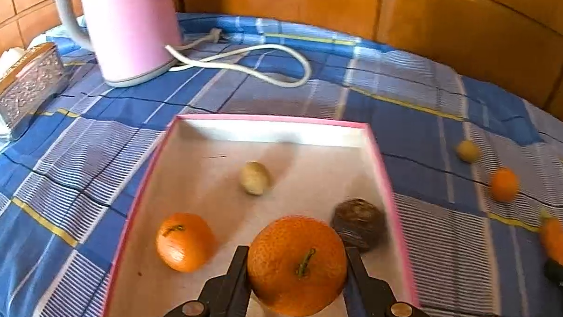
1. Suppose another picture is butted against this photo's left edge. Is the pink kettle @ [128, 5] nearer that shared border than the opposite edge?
yes
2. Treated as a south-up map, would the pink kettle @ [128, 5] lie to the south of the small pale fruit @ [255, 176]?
yes
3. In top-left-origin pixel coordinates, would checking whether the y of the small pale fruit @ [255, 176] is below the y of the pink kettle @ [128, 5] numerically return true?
no
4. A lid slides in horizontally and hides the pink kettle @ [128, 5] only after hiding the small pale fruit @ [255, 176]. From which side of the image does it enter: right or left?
right
